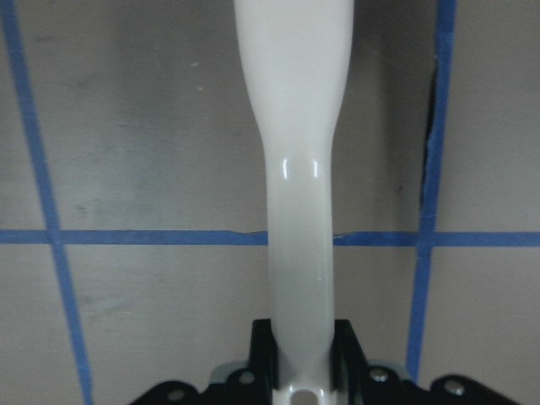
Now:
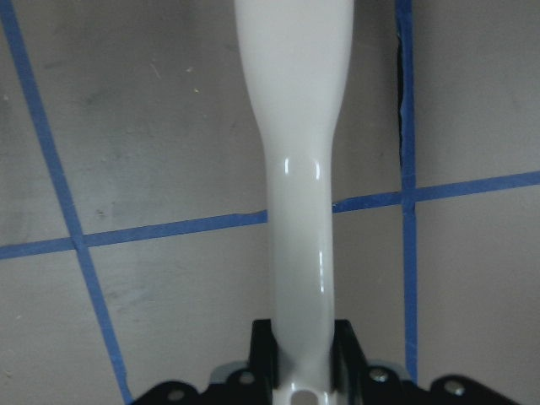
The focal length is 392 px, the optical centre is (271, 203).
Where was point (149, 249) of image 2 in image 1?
[130, 255]
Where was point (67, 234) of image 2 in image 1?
[43, 227]
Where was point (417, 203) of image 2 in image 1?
[434, 248]
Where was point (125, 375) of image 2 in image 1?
[90, 384]
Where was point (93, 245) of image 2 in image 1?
[70, 242]
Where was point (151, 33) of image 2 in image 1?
[158, 17]
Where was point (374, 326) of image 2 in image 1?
hidden
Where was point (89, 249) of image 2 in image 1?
[66, 246]
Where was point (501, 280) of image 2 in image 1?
[518, 345]
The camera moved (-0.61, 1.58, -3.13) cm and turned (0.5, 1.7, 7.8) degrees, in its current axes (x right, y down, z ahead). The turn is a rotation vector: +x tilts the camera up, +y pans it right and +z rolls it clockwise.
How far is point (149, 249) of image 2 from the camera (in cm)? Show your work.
In image 1: (130, 255)
Lens distortion: small
Without the rotation = (130, 255) rotated by (-0.5, -1.7, -7.8) degrees = (125, 279)
Shift in y = 279 - 249 = 30 px
Pixels from centre = 279 - 203 = 76 px
Depth = (focal length · move down - pixels from centre · move ahead) / shift = (392 · 1.58 - 76 · (-3.13)) / 30 = (619.36 - (-237.88)) / 30 = 857.24 / 30 = 28.6 cm
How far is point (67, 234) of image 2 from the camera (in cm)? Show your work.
In image 1: (43, 227)
Lens distortion: small
Without the rotation = (43, 227) rotated by (-0.5, -1.7, -7.8) degrees = (33, 263)
Shift in x = 33 - 67 = -34 px
Pixels from centre = 33 - 271 = -238 px
Depth = (focal length · move right - pixels from centre · move ahead) / shift = (392 · (-0.61) - (-238) · (-3.13)) / (-34) = (-239.12 - 744.94) / (-34) = -984.06 / (-34) = 28.9 cm
